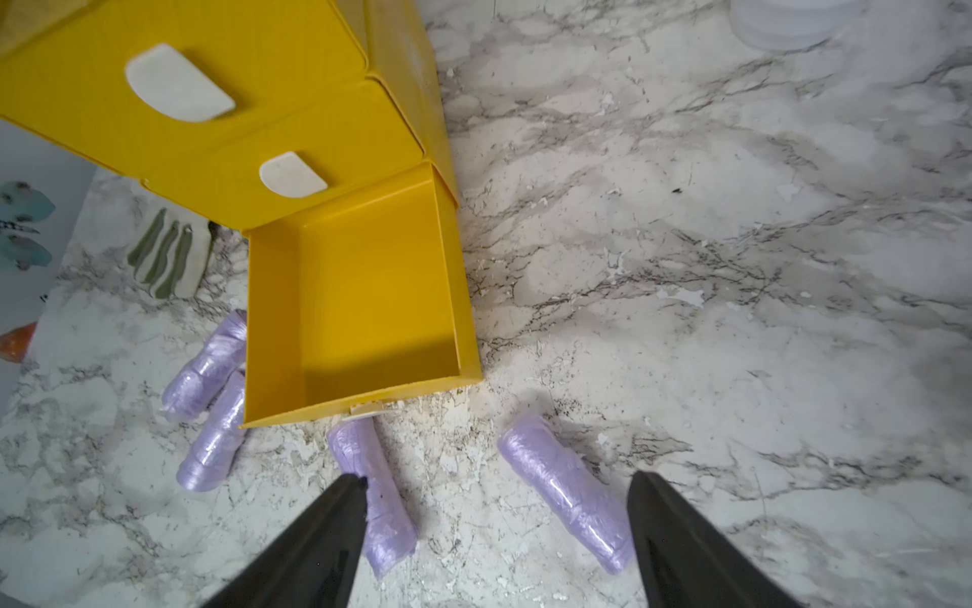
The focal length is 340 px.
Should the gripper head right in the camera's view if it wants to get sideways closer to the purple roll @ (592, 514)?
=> yes
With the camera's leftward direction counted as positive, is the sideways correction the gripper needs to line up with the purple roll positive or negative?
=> negative
